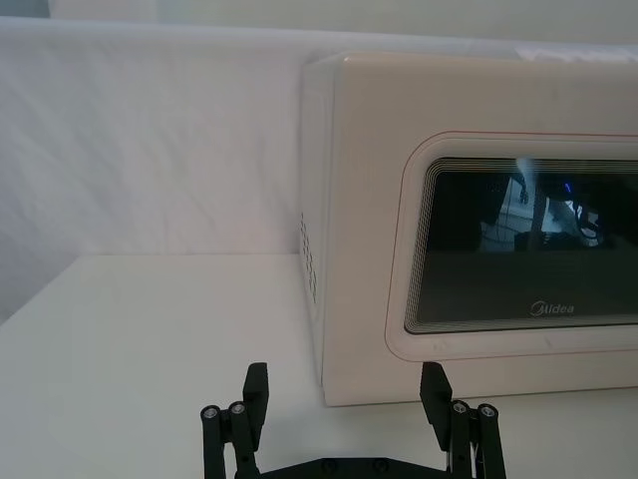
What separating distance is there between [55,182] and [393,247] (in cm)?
47.5

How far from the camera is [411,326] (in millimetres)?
279

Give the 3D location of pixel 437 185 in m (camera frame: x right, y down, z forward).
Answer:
(0.069, -0.033, 0.237)

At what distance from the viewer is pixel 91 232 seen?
1.767 ft

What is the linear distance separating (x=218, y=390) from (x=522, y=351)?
240 millimetres

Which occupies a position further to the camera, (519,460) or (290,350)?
(290,350)

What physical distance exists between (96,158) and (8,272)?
0.717 ft

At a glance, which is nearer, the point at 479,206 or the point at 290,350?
the point at 479,206

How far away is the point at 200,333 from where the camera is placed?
15.37 inches

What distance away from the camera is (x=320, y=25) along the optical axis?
55.7cm

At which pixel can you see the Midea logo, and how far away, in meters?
(555,310), 0.291 meters

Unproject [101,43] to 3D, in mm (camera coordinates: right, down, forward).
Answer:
(-255, -226, 451)

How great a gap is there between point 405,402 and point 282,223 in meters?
0.32

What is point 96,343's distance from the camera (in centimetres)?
36.8

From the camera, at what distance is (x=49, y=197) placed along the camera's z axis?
0.51 meters

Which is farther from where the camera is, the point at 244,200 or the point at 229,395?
the point at 244,200

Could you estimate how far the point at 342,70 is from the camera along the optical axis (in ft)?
0.66

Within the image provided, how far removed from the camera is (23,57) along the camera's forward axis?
44.7cm
